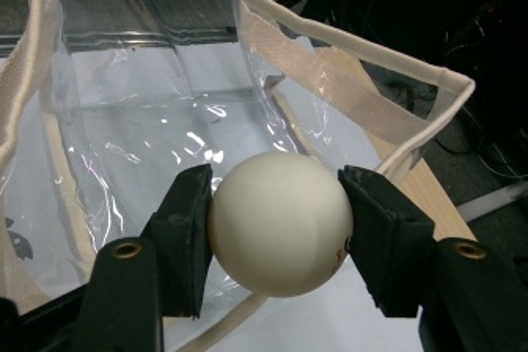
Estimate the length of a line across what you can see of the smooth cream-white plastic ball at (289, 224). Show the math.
Physical span ≈ 3.6 cm
Endpoints: (209, 224), (351, 224)
Span in pixels = 351 − 209 = 142 px
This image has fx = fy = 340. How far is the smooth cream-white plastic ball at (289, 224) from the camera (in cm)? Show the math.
Depth = focal length × physical span / span in pixels = 340 × 3.6 / 142 = 8.6 cm
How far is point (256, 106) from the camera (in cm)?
39.2
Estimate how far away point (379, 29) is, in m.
1.447
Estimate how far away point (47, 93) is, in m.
0.295
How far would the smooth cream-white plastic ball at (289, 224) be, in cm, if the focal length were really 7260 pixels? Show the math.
Depth = focal length × physical span / span in pixels = 7260 × 3.6 / 142 = 184.1 cm
